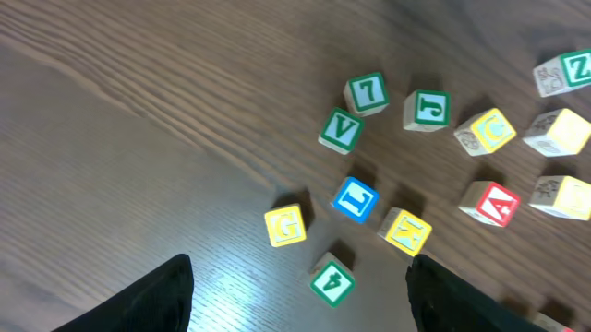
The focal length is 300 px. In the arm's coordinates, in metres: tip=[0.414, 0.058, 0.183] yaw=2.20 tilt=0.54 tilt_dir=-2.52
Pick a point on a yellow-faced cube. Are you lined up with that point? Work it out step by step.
Yellow-faced cube: pixel (283, 220)
Going straight down, the gripper lands at: (295, 222)
Error right in the picture ≈ -0.010 m
Error up in the picture ≈ 0.001 m
Picture right, in the arm's axes = (cos(yaw), sin(yaw)) = (cos(2.20), sin(2.20)) = (-0.589, 0.808)
Picture up, in the arm's axes = (-sin(yaw), cos(yaw)) = (-0.808, -0.589)
Move = error right × picture right + error up × picture up = -0.010 × (-0.589, 0.808) + 0.001 × (-0.808, -0.589) = (0.005, -0.009) m
Target = tip + move = (0.414, 0.058) + (0.005, -0.009) = (0.419, 0.049) m
Distance to move = √(0.005² + (-0.009)²) = 0.010 m
Lined up (within 0.02 m)? 0.010 < 0.02, so yes
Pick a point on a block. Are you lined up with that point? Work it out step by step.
Block: pixel (489, 203)
Going straight down, the gripper lands at: (295, 222)
Error right in the picture ≈ 0.164 m
Error up in the picture ≈ 0.017 m
Picture right, in the arm's axes = (cos(yaw), sin(yaw)) = (cos(2.20), sin(2.20)) = (-0.589, 0.808)
Picture up, in the arm's axes = (-sin(yaw), cos(yaw)) = (-0.808, -0.589)
Move = error right × picture right + error up × picture up = 0.164 × (-0.589, 0.808) + 0.017 × (-0.808, -0.589) = (-0.110, 0.122) m
Target = tip + move = (0.414, 0.058) + (-0.110, 0.122) = (0.304, 0.180) m
Distance to move = √((-0.110)² + 0.122²) = 0.164 m
Lined up (within 0.02 m)? 0.164 ≥ 0.02, so no
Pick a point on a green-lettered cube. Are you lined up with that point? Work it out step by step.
Green-lettered cube: pixel (426, 102)
Going straight down, the gripper lands at: (295, 222)
Error right in the picture ≈ 0.112 m
Error up in the picture ≈ 0.103 m
Picture right, in the arm's axes = (cos(yaw), sin(yaw)) = (cos(2.20), sin(2.20)) = (-0.589, 0.808)
Picture up, in the arm's axes = (-sin(yaw), cos(yaw)) = (-0.808, -0.589)
Move = error right × picture right + error up × picture up = 0.112 × (-0.589, 0.808) + 0.103 × (-0.808, -0.589) = (-0.149, 0.030) m
Target = tip + move = (0.414, 0.058) + (-0.149, 0.030) = (0.265, 0.088) m
Distance to move = √((-0.149)² + 0.030²) = 0.152 m
Lined up (within 0.02 m)? 0.152 ≥ 0.02, so no
